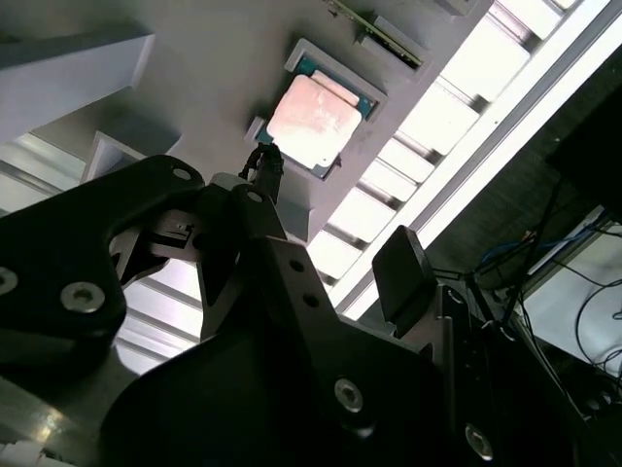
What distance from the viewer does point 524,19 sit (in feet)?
0.666

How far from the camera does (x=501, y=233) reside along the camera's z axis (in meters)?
1.258

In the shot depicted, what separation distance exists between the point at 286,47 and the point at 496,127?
0.442 ft

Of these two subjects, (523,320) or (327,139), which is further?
(523,320)

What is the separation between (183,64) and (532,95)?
20.2 centimetres

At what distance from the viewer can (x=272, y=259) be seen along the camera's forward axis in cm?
9.0

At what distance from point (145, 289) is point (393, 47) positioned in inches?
9.91

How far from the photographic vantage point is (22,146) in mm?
247

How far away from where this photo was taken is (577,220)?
117.1 centimetres

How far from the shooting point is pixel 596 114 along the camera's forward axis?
1036 mm

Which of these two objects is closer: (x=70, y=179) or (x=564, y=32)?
(x=564, y=32)

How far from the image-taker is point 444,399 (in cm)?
7.7

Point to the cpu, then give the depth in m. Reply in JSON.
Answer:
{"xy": [313, 122], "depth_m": 0.213}

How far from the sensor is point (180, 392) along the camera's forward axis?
0.200 feet

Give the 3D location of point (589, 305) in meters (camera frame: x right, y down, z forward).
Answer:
(0.894, 0.238, 1.217)

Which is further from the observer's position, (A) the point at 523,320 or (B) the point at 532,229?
(B) the point at 532,229

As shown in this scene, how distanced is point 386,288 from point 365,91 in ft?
0.379

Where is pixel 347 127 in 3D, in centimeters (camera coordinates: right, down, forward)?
(2.1, -5.7, 21.4)
